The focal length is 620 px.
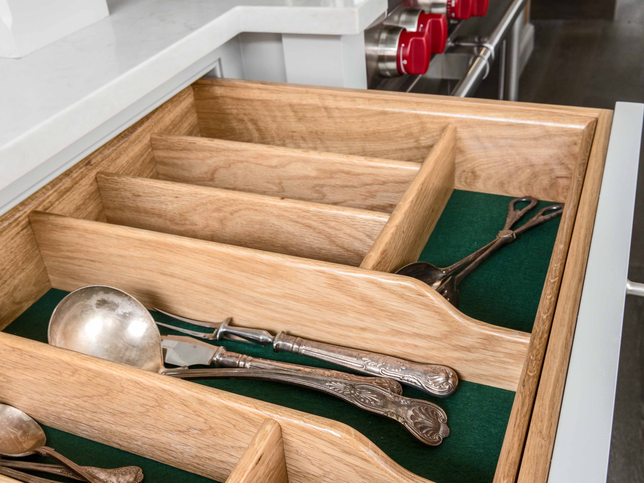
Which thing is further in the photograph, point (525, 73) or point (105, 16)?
point (525, 73)

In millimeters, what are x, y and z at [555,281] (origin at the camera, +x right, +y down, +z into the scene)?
(239, 41, 639)

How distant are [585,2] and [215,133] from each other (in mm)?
4071

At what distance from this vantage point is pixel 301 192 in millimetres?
918

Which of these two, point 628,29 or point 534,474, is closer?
point 534,474

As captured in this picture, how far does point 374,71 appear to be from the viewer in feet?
3.98

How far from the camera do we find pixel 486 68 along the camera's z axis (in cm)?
151

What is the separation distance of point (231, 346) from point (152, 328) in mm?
93

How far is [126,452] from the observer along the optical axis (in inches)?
24.4

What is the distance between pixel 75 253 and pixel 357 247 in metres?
0.37

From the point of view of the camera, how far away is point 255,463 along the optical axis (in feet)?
1.60

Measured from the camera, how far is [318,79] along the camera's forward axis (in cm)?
109

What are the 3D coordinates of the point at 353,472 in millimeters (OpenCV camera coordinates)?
(26, 192, 514)

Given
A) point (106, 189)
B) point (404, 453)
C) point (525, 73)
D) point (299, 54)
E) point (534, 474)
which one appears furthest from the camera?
point (525, 73)

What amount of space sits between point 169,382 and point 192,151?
0.50 m

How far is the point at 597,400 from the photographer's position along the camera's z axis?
510 mm

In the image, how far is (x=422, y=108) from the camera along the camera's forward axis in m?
0.93

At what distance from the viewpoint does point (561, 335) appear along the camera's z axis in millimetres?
573

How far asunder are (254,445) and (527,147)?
617 mm

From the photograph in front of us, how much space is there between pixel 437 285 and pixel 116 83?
489mm

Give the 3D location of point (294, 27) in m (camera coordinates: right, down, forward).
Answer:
(-0.05, -0.35, 1.02)

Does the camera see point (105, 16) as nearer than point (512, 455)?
No

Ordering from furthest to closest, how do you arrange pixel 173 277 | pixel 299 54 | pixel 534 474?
pixel 299 54 > pixel 173 277 > pixel 534 474
